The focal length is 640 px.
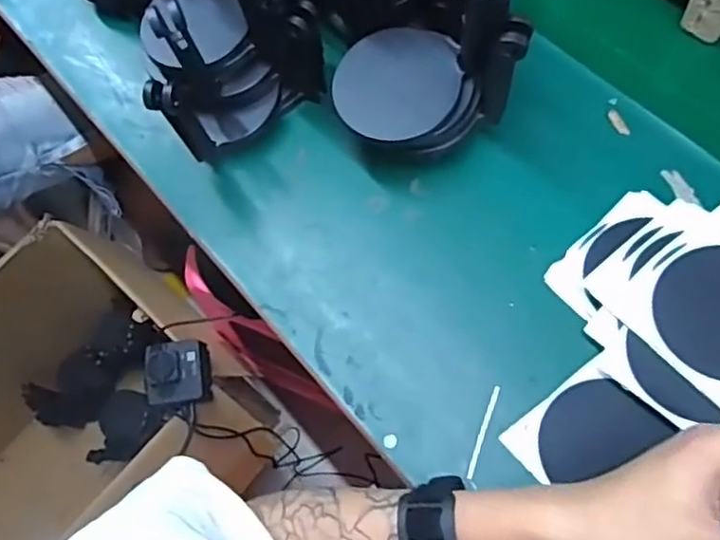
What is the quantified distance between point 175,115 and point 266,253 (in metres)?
0.138

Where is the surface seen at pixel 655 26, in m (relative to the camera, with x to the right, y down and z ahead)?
(0.264, -0.219, 0.595)

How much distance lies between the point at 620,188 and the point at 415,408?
24.0 centimetres

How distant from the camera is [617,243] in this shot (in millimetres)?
493

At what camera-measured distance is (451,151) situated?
1.821 feet

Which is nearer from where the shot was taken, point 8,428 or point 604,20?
point 604,20

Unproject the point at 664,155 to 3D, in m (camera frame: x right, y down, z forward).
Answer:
(0.241, -0.091, 0.527)

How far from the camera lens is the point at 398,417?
48.2 cm

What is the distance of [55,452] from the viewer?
1.195m

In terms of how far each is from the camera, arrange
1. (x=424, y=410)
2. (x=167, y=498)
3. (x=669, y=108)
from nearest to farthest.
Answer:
(x=167, y=498), (x=424, y=410), (x=669, y=108)

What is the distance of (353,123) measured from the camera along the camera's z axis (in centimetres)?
49.7

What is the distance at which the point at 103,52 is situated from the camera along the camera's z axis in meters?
0.640

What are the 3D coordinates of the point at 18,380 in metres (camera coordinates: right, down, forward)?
(-0.663, 0.214, 1.185)

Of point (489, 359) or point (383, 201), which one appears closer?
point (489, 359)

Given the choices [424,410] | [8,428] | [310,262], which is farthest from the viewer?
[8,428]

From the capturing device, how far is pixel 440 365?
49.2 centimetres

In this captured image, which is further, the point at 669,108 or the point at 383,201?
the point at 669,108

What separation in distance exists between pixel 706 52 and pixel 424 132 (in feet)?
0.898

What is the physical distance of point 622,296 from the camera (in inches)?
18.66

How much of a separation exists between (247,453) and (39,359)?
0.562 m

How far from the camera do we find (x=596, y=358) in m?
0.471

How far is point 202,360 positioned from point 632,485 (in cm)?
58.0

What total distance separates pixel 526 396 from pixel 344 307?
0.497 feet
